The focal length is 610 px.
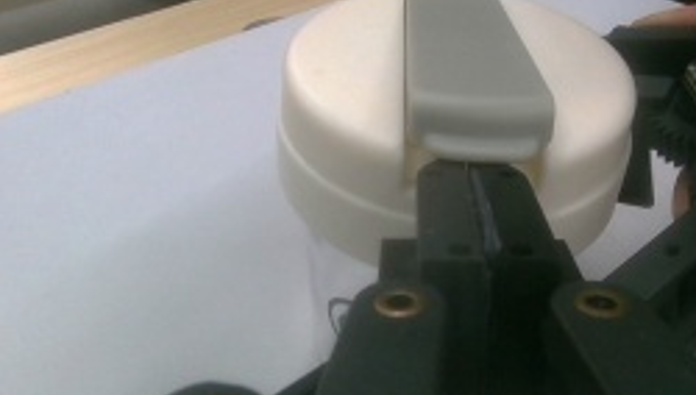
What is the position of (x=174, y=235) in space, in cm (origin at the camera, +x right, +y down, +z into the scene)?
(-7.0, 1.5, 25.4)

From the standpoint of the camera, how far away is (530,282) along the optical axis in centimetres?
7.5

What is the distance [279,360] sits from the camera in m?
0.210

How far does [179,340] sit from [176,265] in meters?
0.035

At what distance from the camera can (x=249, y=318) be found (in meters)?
0.223

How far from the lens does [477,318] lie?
7.7 cm

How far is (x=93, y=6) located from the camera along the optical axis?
188.5cm

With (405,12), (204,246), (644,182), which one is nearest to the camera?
(405,12)

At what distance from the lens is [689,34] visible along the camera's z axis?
6.37 inches

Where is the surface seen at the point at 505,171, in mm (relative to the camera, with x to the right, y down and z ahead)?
(24, -4, 90)

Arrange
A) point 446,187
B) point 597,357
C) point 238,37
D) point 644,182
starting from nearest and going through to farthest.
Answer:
point 597,357
point 446,187
point 644,182
point 238,37

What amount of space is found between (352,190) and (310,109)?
0.081ft

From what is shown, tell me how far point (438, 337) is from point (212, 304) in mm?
175

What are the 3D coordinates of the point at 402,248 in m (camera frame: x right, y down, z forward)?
(0.008, 0.008, 0.089)

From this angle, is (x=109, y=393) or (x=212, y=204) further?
(x=212, y=204)

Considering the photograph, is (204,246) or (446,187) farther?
(204,246)

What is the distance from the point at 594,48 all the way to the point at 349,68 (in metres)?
0.057

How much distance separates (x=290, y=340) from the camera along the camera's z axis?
216 millimetres

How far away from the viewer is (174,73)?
0.349 meters

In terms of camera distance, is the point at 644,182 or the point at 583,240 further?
the point at 644,182

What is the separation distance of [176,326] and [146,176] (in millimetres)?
88

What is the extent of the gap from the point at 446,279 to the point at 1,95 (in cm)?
36.7

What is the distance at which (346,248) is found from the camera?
0.112m
